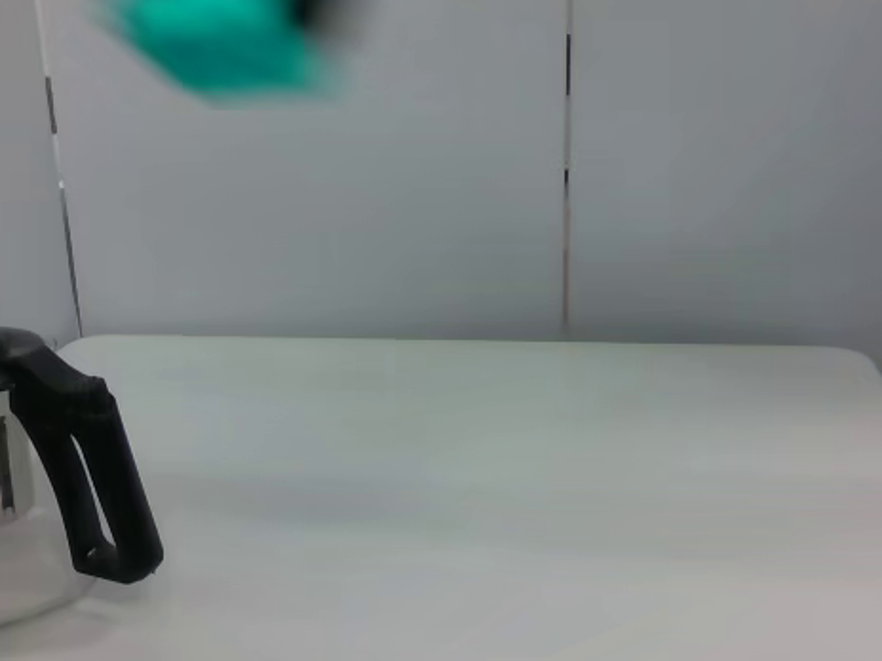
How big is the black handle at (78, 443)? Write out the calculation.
Physical span ≈ 10.6 cm
Opposite edges: (40, 348), (134, 582)
Span in pixels = √((134 − 40)² + (582 − 348)²) = 252 px
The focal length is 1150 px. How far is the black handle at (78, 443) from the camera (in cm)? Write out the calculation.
Depth = focal length × physical span ÷ span in pixels = 1150 × 10.6 ÷ 252 = 48.4 cm
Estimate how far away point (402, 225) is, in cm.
84.2
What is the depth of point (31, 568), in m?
0.54
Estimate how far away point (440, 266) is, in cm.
84.5
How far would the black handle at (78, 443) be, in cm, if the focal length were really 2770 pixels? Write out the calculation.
Depth = focal length × physical span ÷ span in pixels = 2770 × 10.6 ÷ 252 = 116.5 cm
